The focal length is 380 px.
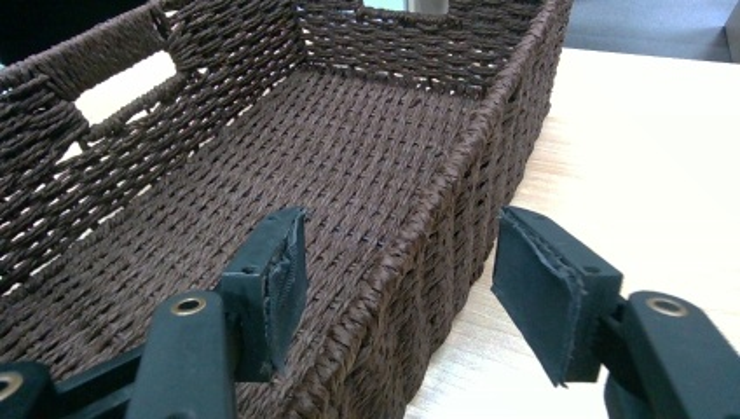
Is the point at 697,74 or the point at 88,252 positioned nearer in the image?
the point at 88,252

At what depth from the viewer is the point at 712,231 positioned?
231 millimetres

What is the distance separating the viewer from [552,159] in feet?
0.94

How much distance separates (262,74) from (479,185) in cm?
28.3

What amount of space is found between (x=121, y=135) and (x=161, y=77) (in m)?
0.19

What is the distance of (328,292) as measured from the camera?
221 millimetres

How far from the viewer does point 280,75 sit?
15.07 inches

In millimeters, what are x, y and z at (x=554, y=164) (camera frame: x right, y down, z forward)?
(138, -33, 282)

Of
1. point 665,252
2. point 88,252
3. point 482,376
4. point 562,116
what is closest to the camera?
point 482,376

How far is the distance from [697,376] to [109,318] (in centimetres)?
27.1

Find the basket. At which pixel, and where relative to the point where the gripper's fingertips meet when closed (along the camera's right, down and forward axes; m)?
[513,79], offset (0.053, -0.062, 0.048)

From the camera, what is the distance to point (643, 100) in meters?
0.32

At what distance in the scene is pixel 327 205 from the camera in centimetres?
26.7

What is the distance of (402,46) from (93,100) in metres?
0.35

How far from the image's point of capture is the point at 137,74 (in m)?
0.45

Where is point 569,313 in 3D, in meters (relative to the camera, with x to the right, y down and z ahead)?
(0.038, 0.020, 0.071)

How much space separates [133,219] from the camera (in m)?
0.28

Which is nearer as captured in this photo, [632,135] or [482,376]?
[482,376]
